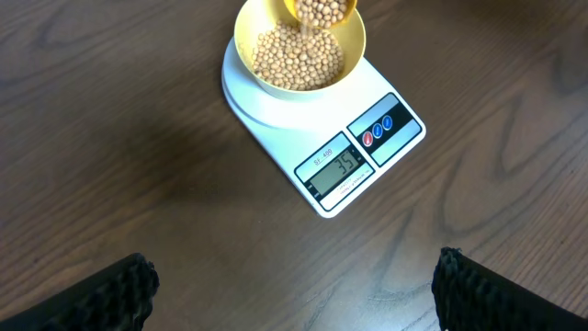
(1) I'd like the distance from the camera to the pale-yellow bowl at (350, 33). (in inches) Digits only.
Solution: 11.4
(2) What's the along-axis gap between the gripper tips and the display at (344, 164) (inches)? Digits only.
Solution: 8.1
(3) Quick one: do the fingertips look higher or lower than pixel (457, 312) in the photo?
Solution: higher
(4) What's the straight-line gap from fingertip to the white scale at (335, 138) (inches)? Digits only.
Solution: 8.9
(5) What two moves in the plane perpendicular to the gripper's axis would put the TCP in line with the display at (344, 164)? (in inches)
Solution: 1.9 to the right, 2.4 down
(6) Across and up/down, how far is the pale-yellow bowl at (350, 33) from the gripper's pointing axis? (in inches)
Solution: 2.1 to the right, 2.4 up
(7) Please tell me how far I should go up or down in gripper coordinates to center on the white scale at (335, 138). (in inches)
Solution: 1.5 down
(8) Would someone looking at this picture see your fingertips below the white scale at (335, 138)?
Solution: yes
